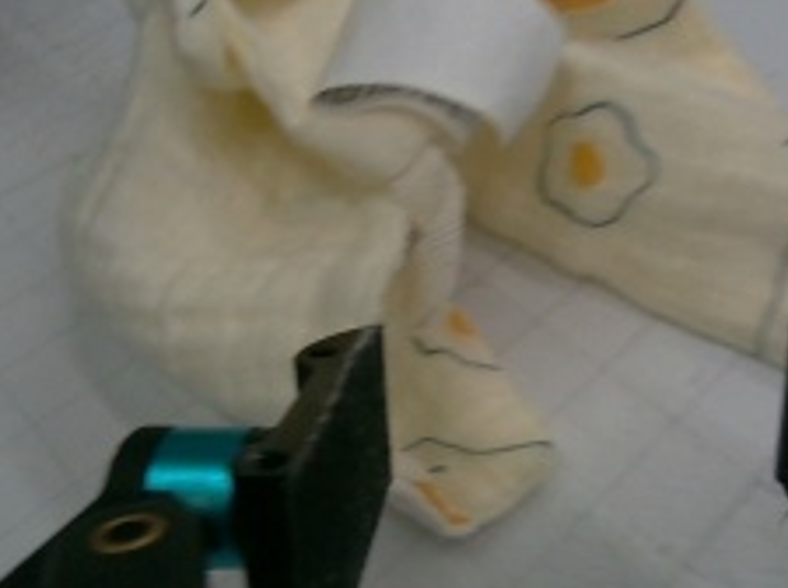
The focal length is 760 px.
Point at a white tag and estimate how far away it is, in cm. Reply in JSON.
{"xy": [450, 47], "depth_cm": 14.1}
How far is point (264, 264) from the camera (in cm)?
14.4
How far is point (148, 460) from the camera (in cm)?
7.9
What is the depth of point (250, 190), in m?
0.155
